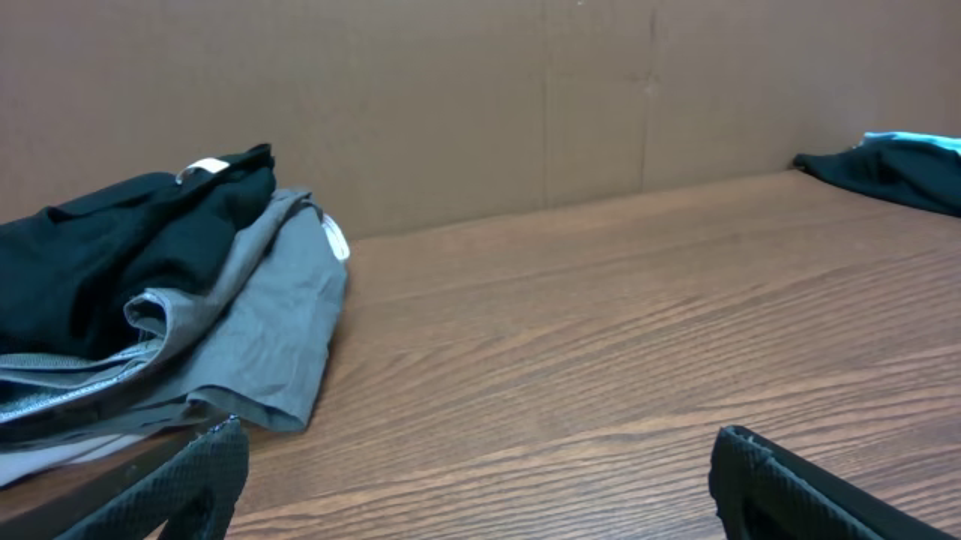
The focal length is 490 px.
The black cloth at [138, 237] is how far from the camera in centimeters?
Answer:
~29.4 cm
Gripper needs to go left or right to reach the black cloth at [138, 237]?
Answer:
Left
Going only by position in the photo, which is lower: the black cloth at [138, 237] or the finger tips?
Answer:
The finger tips
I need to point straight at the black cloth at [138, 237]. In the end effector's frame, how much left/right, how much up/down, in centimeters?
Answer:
Left by 20.9 cm; down by 3.9 cm
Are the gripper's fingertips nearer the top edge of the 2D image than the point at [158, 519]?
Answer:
Yes
